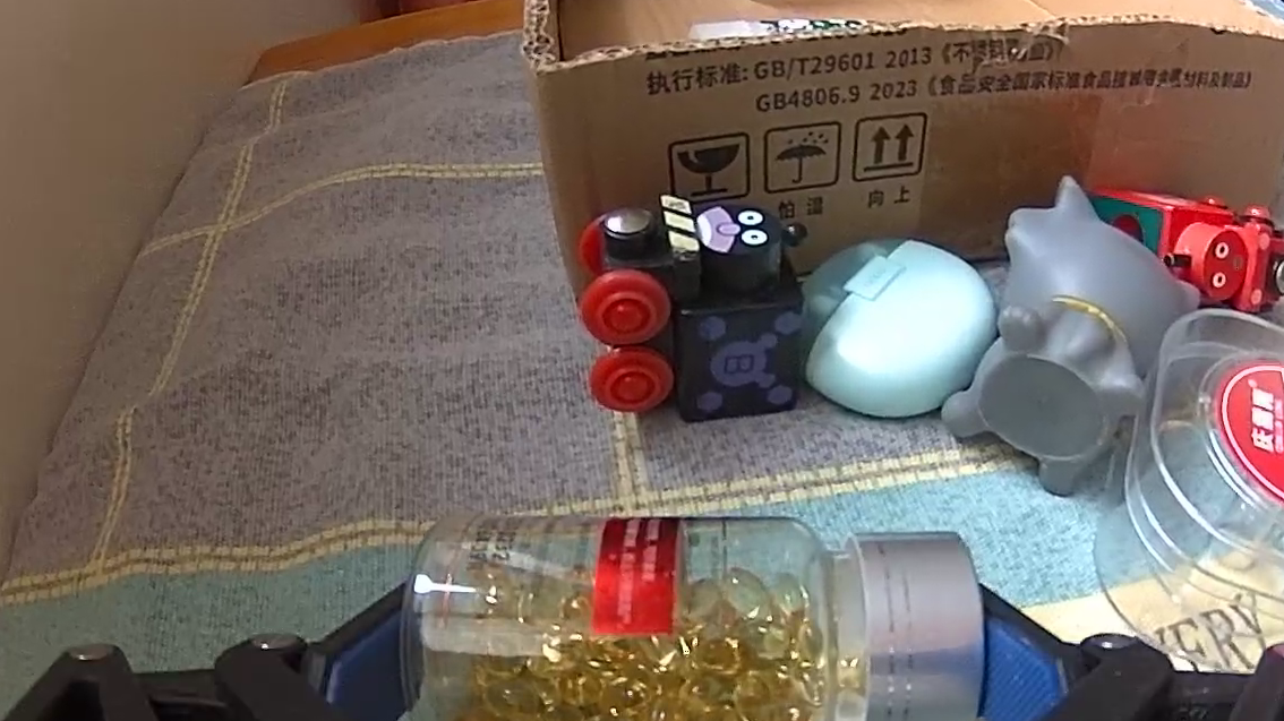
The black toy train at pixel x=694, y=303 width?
50 millimetres
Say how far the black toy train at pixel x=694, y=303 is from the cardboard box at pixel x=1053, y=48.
120 millimetres
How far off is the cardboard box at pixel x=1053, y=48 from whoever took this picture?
197 millimetres
